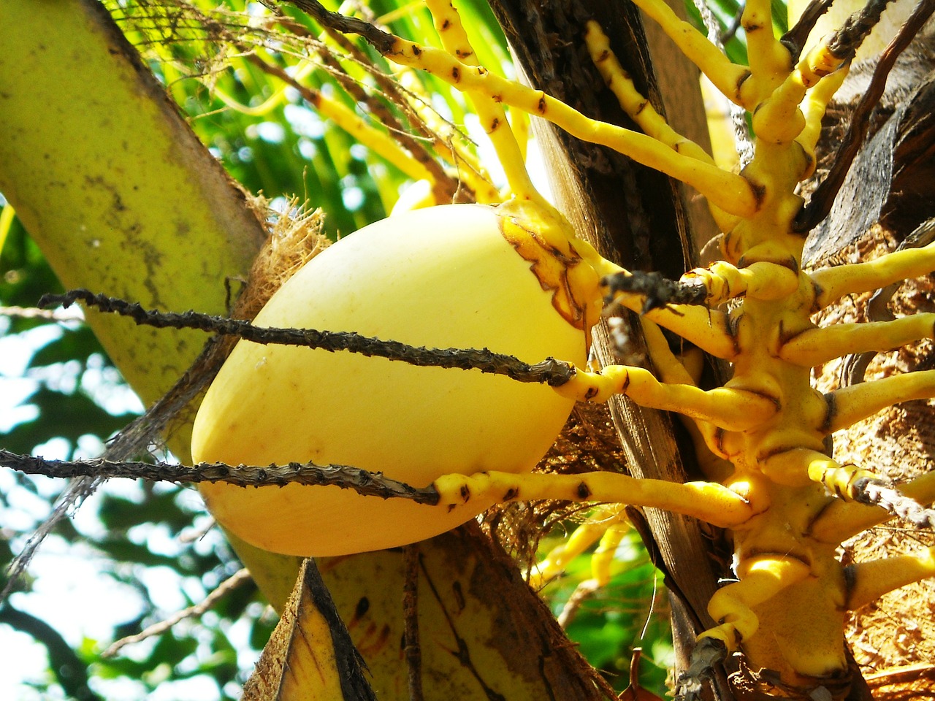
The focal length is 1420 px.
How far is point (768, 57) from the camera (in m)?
0.697
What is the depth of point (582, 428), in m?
0.902
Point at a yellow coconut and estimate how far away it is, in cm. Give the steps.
Pixel: (380, 393)
Endpoints: (220, 521), (584, 263)
Apparent size = sqrt((584 - 220)**2 + (521 - 263)**2) = 446 px
Physical size ~ 21.6 cm
Distance from the camera = focal length * physical size / apparent size = 1420 * 21.6 / 446 = 68.8 cm
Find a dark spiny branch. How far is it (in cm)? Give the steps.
Pixel: (331, 342)
Endpoints: (39, 301), (570, 376)
Apparent size = sqrt((570 - 39)**2 + (376 - 301)**2) = 536 px
Physical size ~ 21.2 cm
Distance from the camera = focal length * physical size / apparent size = 1420 * 21.2 / 536 = 56.2 cm
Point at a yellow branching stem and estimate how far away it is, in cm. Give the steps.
Pixel: (598, 491)
Endpoints: (433, 483), (747, 503)
Apparent size = sqrt((747 - 433)**2 + (503 - 483)**2) = 315 px
Physical size ~ 14.4 cm
Distance from the camera = focal length * physical size / apparent size = 1420 * 14.4 / 315 = 64.9 cm
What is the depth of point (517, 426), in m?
0.678
